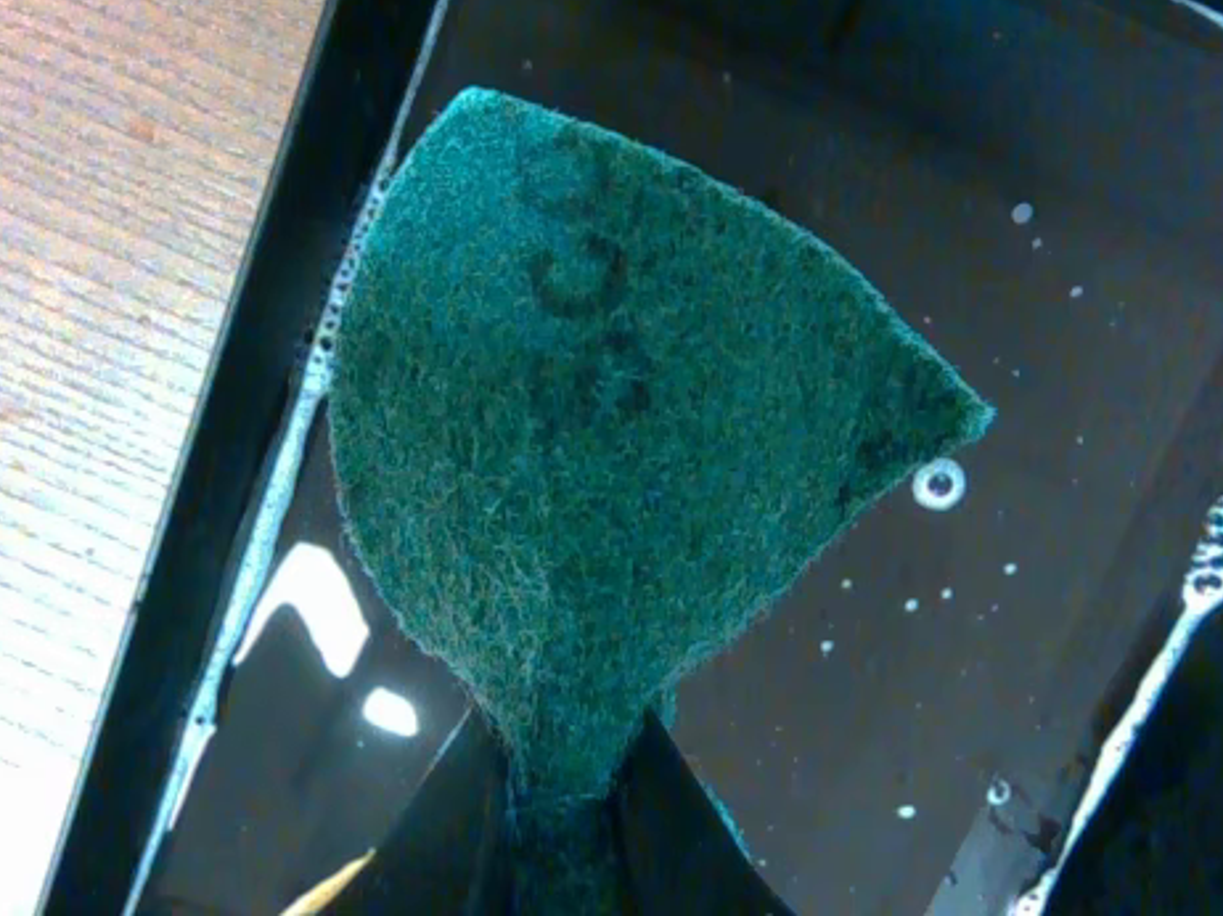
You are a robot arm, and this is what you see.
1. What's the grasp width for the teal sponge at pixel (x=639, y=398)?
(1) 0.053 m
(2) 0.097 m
1
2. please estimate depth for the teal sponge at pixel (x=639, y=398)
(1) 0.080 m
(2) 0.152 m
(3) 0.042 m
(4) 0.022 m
1
